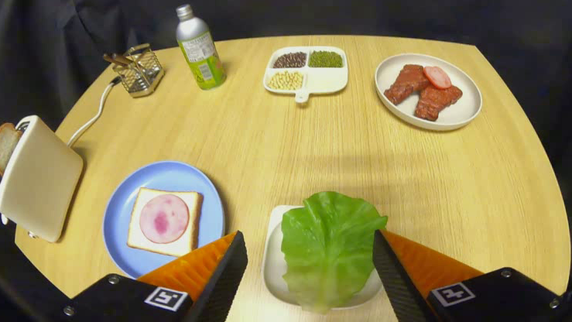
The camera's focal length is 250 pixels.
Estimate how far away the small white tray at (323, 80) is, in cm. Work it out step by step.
Real size ≈ 16.5 cm
Edge pixels: (262, 76), (347, 73)
Size in the image = √((347 − 262)² + (76 − 73)²) = 85 px
Distance = focal length × real size / size in the image = 250 × 16.5 / 85 = 48.5 cm
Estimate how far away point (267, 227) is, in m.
0.29
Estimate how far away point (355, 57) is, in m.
0.52
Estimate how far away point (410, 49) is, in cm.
53.6
